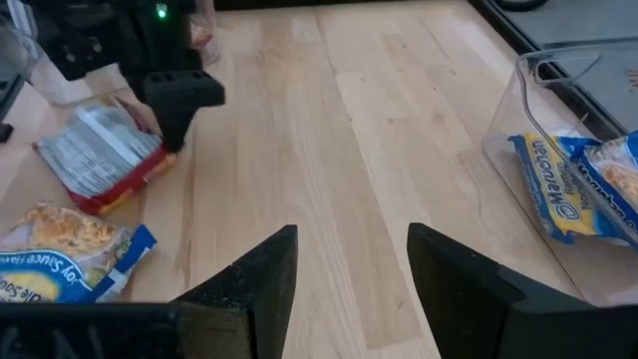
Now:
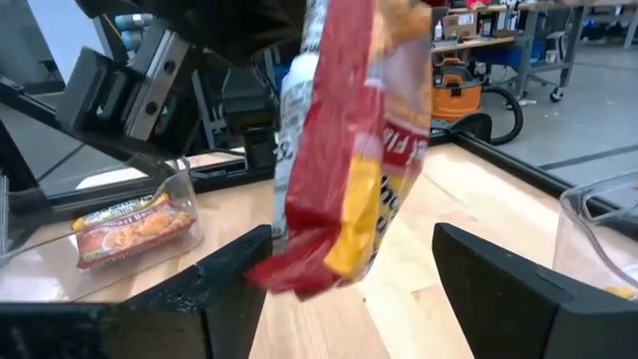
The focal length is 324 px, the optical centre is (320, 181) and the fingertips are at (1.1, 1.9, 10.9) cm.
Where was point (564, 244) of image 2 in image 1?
[506, 95]
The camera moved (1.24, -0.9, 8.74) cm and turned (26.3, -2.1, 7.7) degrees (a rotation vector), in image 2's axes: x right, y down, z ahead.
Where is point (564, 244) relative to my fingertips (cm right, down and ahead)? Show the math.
In image 1: (506, 95)
Lens distortion: small
Without the rotation = (506, 95) rotated by (-26.3, 2.1, -7.7) degrees = (513, 221)
Disparity in x = 513 - 564 = -51 px
Pixels from centre = 513 - 320 = 193 px
Depth = (focal length * move right - pixels from centre * move ahead) / disparity = (324 * 1.24 - 193 * 8.74) / (-51) = (401.76 - 1686.82) / (-51) = -1285.06 / (-51) = 25.2 cm
Right of the camera: about 19.2 cm
Down from the camera: about 5.1 cm
From the fingertips = (right, down, depth) - fingertips = (19.2, 5.1, 25.2) - (1.1, 1.9, 10.9) = (18.1, 3.2, 14.3) cm
Is that point where the fingertips would close? no
